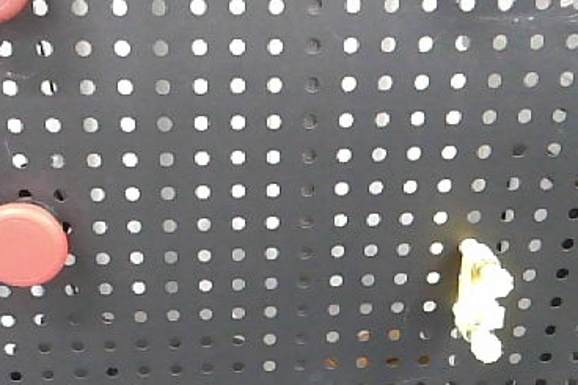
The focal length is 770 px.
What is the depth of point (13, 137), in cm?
33.1
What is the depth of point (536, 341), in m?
0.396
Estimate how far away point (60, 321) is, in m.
0.371
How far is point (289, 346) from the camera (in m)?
0.389
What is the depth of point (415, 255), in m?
0.368
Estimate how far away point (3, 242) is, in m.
0.327
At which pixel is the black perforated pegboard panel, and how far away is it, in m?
(266, 153), 0.342 m
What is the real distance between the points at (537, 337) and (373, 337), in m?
0.086
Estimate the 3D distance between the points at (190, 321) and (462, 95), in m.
0.163
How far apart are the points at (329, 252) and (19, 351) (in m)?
0.158
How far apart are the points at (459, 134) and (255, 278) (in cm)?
11.4
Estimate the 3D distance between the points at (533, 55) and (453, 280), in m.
0.107
